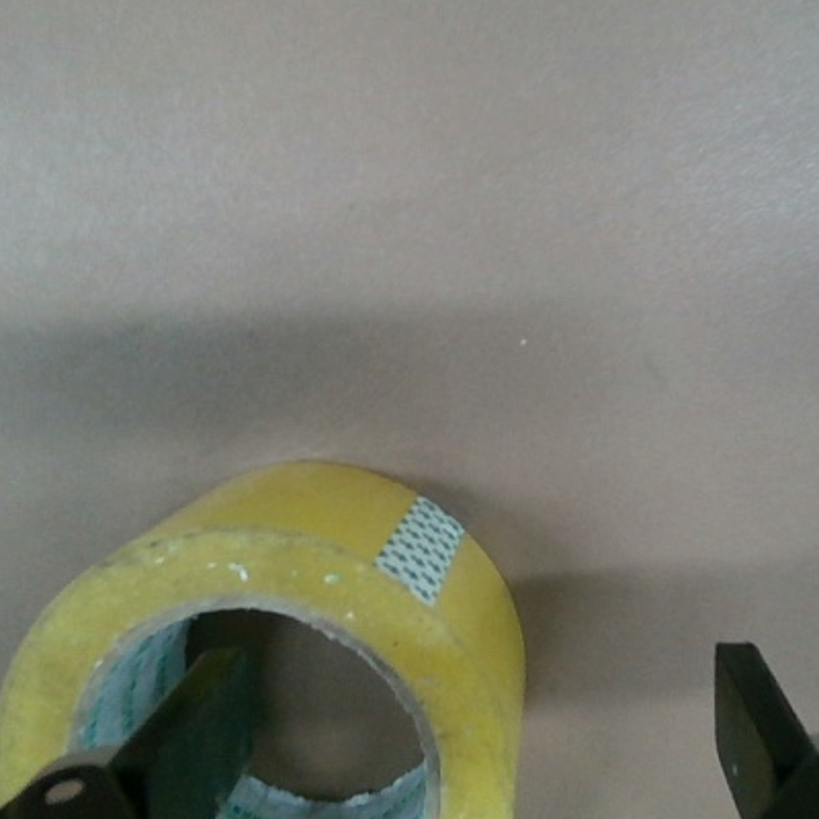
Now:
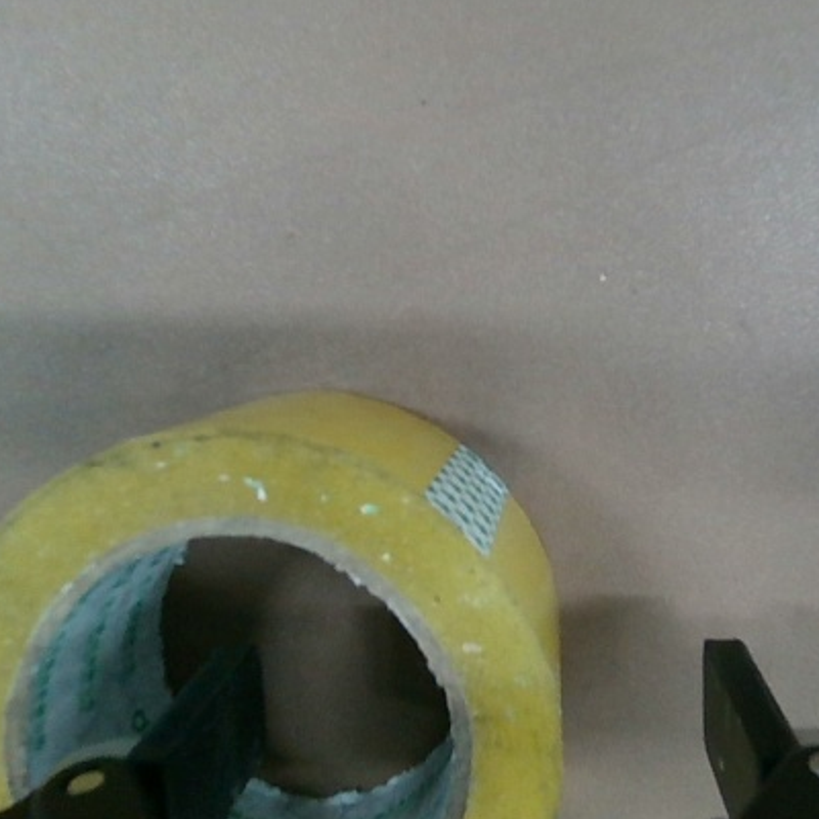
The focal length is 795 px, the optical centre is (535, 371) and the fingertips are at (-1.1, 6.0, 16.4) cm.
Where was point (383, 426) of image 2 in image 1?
[345, 497]
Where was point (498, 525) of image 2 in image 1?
[448, 570]
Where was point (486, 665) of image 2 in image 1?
[442, 693]
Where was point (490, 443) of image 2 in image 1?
[445, 489]
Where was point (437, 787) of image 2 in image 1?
[424, 788]
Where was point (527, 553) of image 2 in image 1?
[477, 589]
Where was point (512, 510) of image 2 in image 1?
[467, 548]
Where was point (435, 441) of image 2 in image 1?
[393, 500]
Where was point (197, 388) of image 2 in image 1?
[190, 469]
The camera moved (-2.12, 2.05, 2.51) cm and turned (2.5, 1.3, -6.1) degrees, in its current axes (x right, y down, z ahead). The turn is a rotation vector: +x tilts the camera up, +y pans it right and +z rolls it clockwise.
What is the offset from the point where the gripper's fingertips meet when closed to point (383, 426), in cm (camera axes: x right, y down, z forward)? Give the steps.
In image 1: (345, 497)
Lens distortion: small
Without the rotation = (345, 497) rotated by (-2.5, -1.3, 6.1) degrees = (310, 511)
Parallax in y = 511 - 426 = 85 px
Pixels from centre = 511 - 371 = 140 px
Depth = (focal length * move down - pixels from centre * move ahead) / parallax = (795 * 2.05 - 140 * 2.51) / 85 = (1629.75 - 351.4) / 85 = 1278.35 / 85 = 15.0 cm
Right of the camera = (x - centre x) * depth / focal length = (383 - 535) * 15.0 / 795 = -2.9 cm
Down from the camera = (y - centre y) * depth / focal length = (426 - 371) * 15.0 / 795 = 1.0 cm
From the fingertips = (right, down, depth) - fingertips = (-2.9, 1.0, 15.0) - (-1.1, 6.0, 16.4) = (-1.8, -5.0, -1.4) cm
Between the fingers? no
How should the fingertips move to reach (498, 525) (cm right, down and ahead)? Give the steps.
In image 1: (448, 570)
Lens distortion: small
Without the rotation = (448, 570) rotated by (-2.5, -1.3, 6.1) degrees = (406, 596)
Parallax in x = 406 - 498 = -92 px
Pixels from centre = 406 - 535 = -129 px
Depth = (focal length * move right - pixels from centre * move ahead) / parallax = (795 * (-2.12) - (-129) * 2.51) / (-92) = (-1685.4 - (-323.79)) / (-92) = -1361.61 / (-92) = 14.8 cm
Right of the camera = (x - centre x) * depth / focal length = (498 - 535) * 14.8 / 795 = -0.7 cm
Down from the camera = (y - centre y) * depth / focal length = (525 - 371) * 14.8 / 795 = 2.9 cm
From the fingertips = (right, down, depth) - fingertips = (-0.7, 2.9, 14.8) - (-1.1, 6.0, 16.4) = (0.4, -3.1, -1.6) cm
Between the fingers? no
